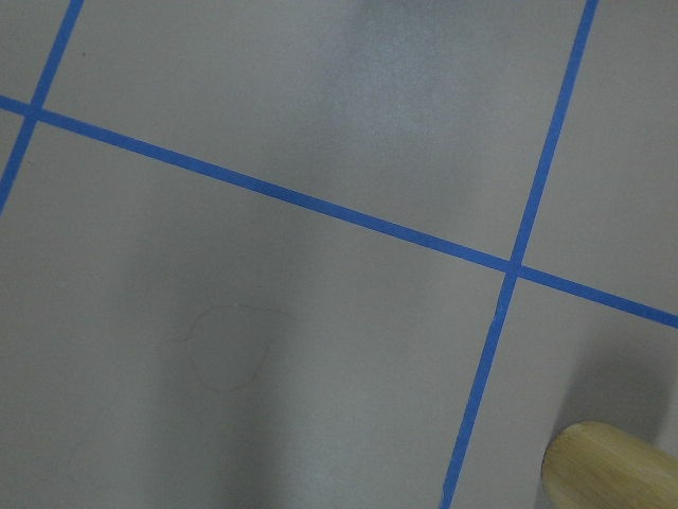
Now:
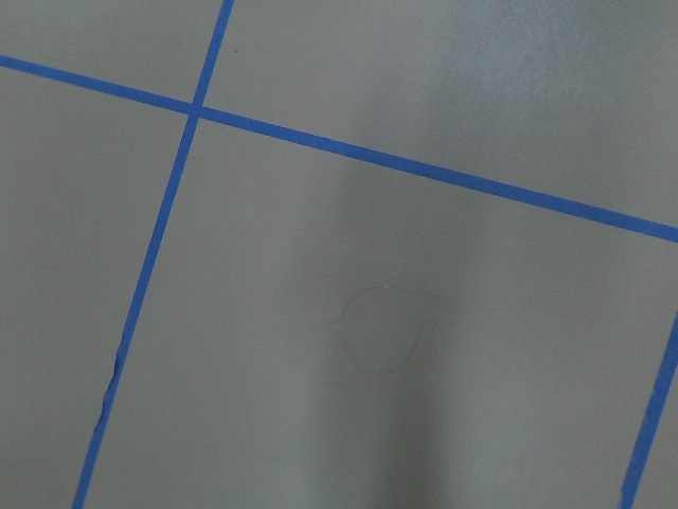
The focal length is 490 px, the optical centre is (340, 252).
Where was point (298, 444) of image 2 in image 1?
[137, 468]
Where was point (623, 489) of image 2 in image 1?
[444, 487]
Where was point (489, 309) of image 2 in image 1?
[333, 325]
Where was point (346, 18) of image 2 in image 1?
[203, 36]
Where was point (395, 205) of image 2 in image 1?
[246, 224]
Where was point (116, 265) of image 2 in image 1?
out of view
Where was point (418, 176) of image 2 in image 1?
[270, 197]
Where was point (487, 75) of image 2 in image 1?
[336, 107]
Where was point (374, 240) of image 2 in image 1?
[224, 257]
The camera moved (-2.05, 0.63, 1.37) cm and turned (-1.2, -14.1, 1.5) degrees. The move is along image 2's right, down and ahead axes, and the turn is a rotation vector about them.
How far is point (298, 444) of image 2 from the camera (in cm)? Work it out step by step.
Same point in image 1: (137, 468)
Lens distortion: small
Without the rotation = (137, 468) rotated by (1.2, 14.1, -1.5) degrees = (274, 446)
Shift in x = 274 − 298 = -24 px
Pixels from centre = 274 − 340 = -66 px
Depth = (focal length × move right − pixels from centre × move ahead) / shift = (490 × (-2.05) − (-66) × 1.37) / (-24) = (-1004.5 − (-90.42)) / (-24) = -914.08 / (-24) = 38.1 cm
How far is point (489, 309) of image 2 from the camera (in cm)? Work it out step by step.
Same point in image 1: (333, 325)
Lens distortion: small
Without the rotation = (333, 325) rotated by (1.2, 14.1, -1.5) degrees = (457, 315)
Shift in x = 457 − 489 = -32 px
Pixels from centre = 457 − 340 = 117 px
Depth = (focal length × move right − pixels from centre × move ahead) / shift = (490 × (-2.05) − 117 × 1.37) / (-32) = (-1004.5 − 160.29) / (-32) = -1164.79 / (-32) = 36.4 cm
